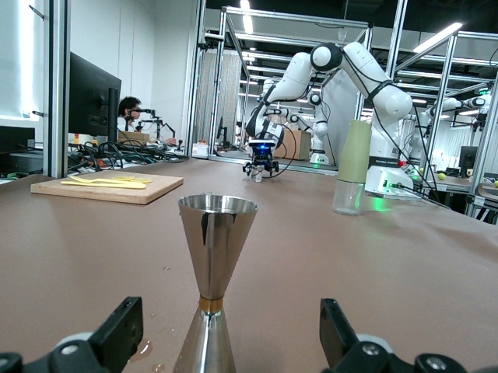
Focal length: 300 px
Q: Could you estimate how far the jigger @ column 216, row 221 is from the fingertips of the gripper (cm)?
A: Roughly 5 centimetres.
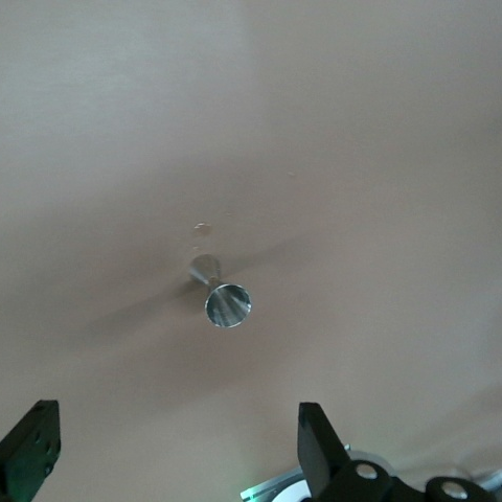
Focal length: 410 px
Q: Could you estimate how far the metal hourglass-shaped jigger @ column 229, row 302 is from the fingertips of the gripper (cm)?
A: Roughly 25 centimetres.
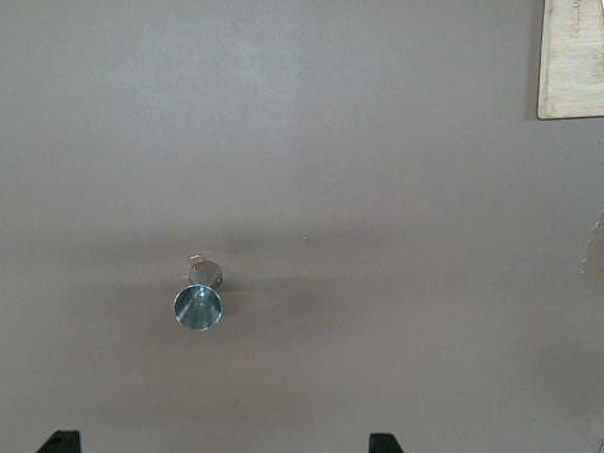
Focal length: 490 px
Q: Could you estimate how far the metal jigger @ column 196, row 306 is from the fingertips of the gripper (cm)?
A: Roughly 33 centimetres.
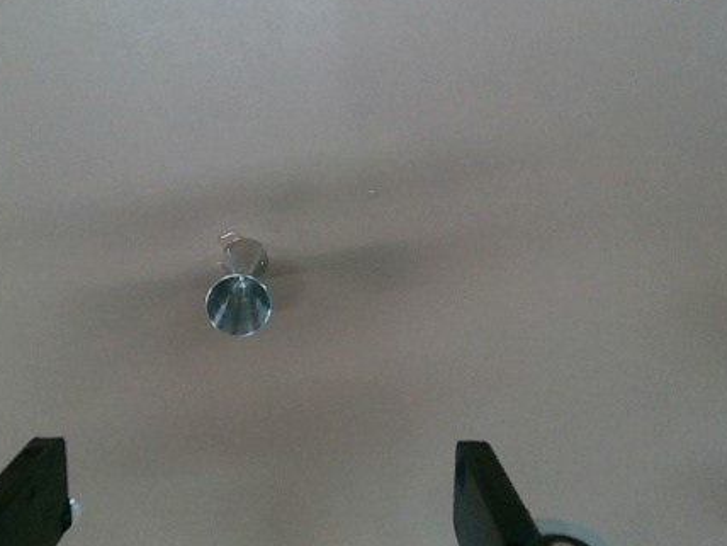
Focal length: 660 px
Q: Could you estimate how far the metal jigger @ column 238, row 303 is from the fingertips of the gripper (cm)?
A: Roughly 33 centimetres.
